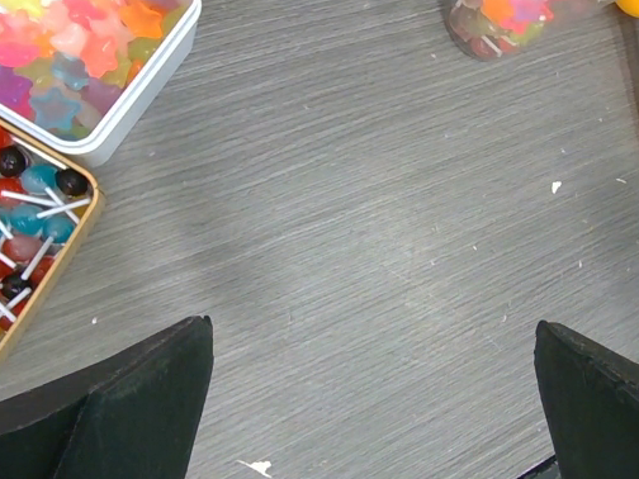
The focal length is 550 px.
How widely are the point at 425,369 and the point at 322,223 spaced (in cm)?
12.0

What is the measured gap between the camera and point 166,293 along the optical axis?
12.42 inches

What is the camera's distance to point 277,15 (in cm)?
33.3

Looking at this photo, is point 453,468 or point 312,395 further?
point 453,468

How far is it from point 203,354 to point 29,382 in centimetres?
19.7

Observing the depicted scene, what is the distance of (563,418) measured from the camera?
0.118 m

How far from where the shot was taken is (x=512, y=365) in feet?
1.245

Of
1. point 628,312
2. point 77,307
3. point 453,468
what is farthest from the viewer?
point 628,312

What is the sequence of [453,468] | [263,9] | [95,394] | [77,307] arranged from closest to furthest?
[95,394], [77,307], [263,9], [453,468]

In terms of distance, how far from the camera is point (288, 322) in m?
0.334

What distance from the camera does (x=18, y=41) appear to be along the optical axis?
28.0cm

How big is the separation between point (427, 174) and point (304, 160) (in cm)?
8.4

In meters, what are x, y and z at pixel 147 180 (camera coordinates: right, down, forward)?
(-0.093, -0.032, 0.313)

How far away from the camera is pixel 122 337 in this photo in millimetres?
309

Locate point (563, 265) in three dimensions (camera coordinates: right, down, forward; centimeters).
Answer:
(18.3, 1.9, 39.3)

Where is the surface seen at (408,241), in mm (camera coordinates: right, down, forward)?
(60, 1, 357)

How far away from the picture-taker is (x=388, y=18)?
1.158 ft

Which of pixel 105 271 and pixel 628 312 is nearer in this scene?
pixel 105 271

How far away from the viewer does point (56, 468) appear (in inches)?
3.18

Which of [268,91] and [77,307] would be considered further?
[268,91]

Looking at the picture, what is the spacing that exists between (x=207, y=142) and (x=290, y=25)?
0.286ft

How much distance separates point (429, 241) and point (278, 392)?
0.137 m

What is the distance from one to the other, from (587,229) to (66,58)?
14.01 inches
